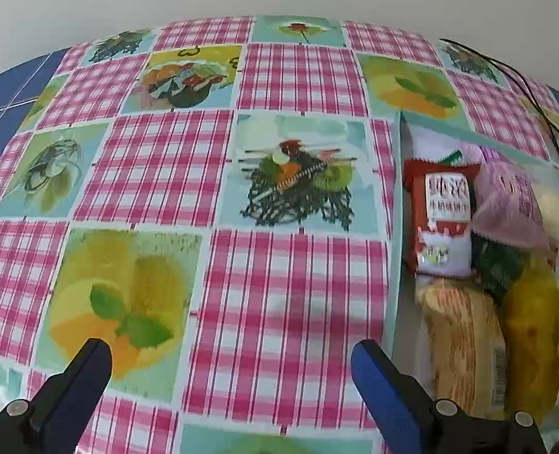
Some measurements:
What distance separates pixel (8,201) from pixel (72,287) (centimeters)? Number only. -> 14.8
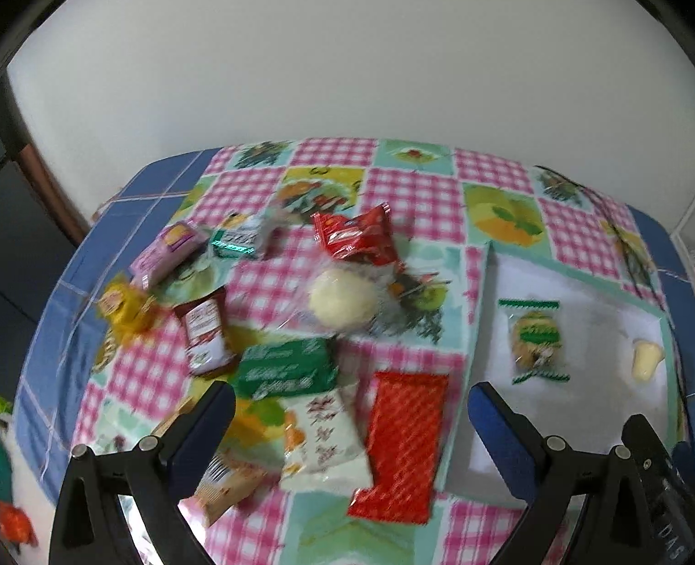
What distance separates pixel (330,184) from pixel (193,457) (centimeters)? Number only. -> 34.6
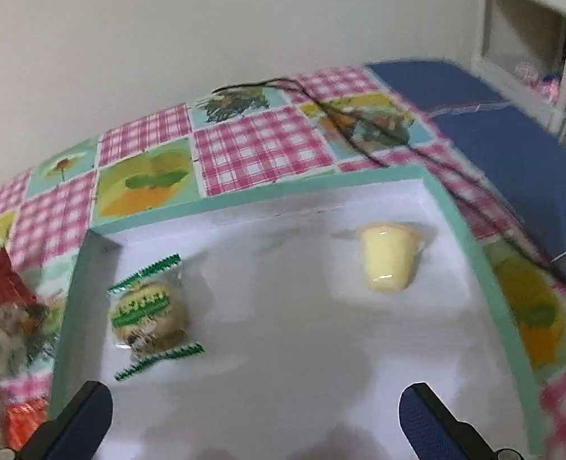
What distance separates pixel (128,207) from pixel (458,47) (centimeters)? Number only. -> 59.2
